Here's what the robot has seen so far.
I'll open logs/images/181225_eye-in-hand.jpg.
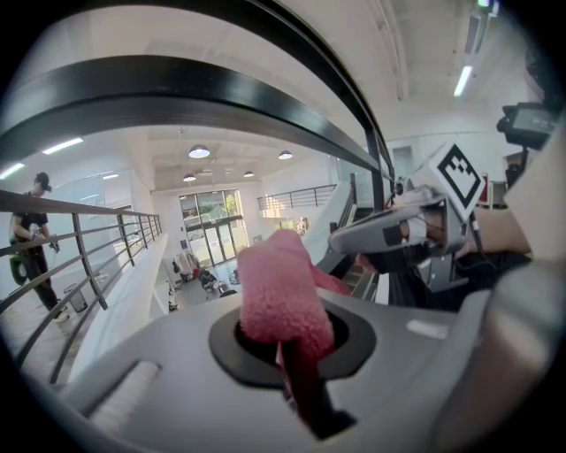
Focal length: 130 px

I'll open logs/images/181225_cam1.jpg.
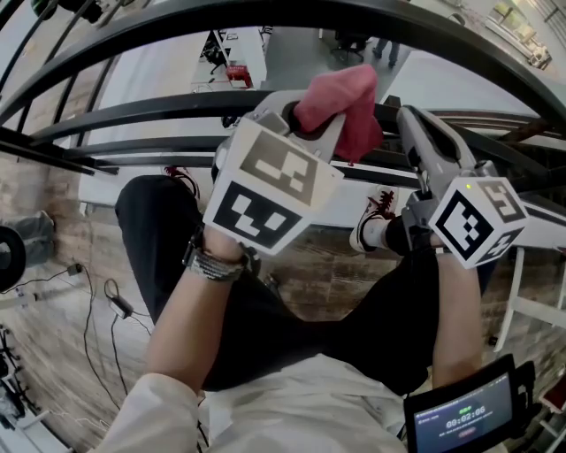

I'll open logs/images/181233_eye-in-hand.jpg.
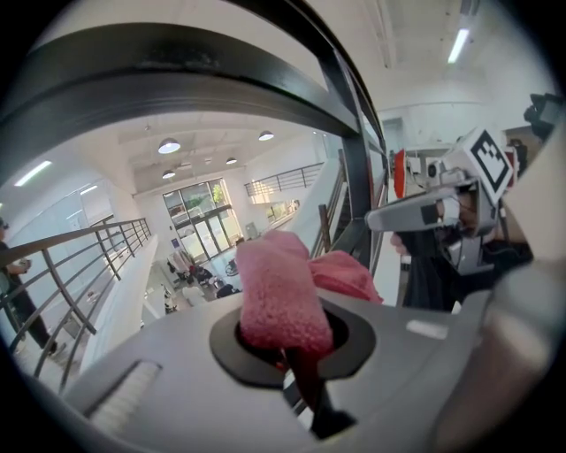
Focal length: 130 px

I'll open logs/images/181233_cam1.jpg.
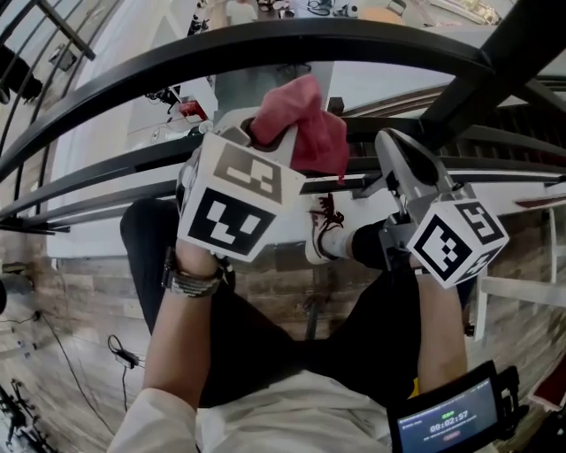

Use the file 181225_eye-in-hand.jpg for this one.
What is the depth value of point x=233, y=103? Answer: 0.2ft
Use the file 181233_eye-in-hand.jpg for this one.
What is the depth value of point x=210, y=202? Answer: 21.6ft
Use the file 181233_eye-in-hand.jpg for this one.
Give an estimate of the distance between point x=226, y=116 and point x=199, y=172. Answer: 10.5ft
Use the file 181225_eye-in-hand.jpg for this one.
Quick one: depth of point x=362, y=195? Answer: 14.8ft
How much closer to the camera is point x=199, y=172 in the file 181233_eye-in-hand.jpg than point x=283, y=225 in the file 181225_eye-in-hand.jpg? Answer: 7.3ft
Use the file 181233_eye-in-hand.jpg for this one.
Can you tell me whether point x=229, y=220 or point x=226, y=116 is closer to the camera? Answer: point x=226, y=116
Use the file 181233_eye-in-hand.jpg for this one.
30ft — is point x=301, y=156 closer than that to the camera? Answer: yes
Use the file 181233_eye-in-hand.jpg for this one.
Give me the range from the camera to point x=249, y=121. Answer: 13.5ft
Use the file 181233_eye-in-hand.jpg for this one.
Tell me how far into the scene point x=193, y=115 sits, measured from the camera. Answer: 9.2ft
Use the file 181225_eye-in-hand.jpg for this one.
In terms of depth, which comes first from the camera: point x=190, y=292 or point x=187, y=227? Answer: point x=190, y=292
